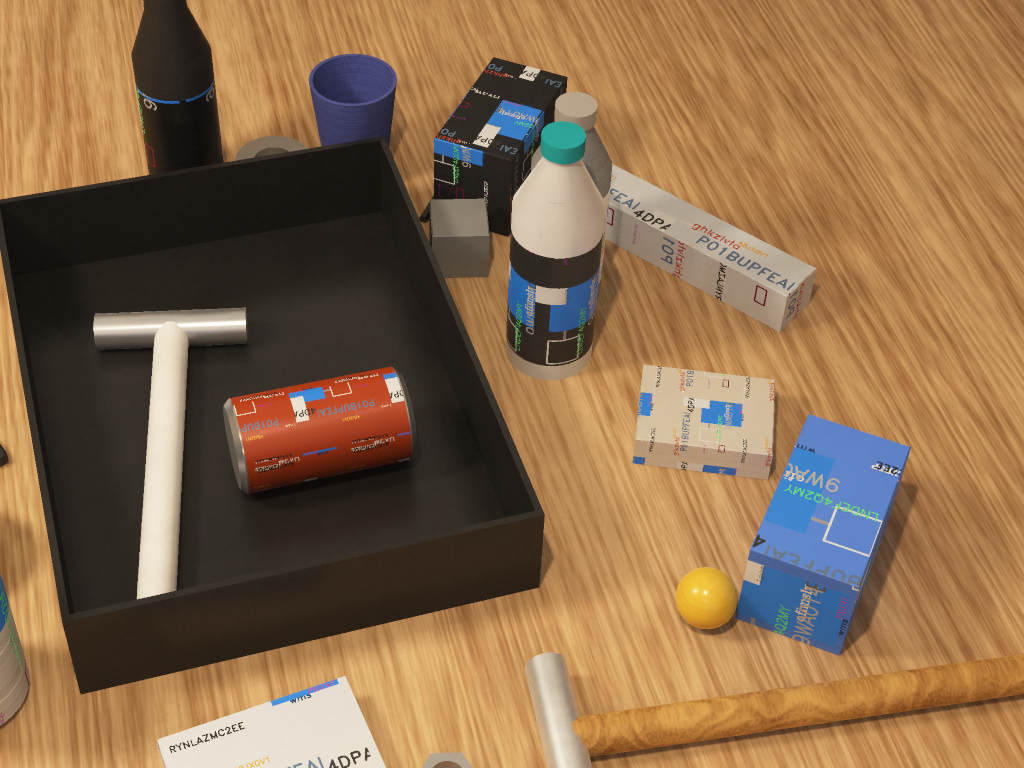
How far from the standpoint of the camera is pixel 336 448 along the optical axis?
115.2cm

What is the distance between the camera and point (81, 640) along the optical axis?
1030 mm

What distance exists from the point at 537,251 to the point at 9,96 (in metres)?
0.567

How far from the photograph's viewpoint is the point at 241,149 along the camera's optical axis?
4.648ft

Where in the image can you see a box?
[495, 137]

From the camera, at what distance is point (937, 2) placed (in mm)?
1639

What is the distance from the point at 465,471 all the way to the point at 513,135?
11.64 inches

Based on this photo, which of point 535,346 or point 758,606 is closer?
point 758,606

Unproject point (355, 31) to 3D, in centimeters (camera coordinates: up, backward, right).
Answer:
(32.3, -157.3, -14.3)

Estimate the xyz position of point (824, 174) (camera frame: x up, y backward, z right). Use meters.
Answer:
(0.177, -1.451, 0.264)

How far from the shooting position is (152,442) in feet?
3.868

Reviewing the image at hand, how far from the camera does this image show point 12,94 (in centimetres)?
148.9

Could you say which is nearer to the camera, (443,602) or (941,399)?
(443,602)

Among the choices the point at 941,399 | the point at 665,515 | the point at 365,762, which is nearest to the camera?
the point at 365,762

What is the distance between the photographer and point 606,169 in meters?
1.244

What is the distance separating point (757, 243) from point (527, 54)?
0.346m

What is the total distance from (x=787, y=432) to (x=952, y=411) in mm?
127

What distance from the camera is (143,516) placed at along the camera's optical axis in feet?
3.734

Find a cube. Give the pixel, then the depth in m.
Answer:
[460, 237], 1.314 m
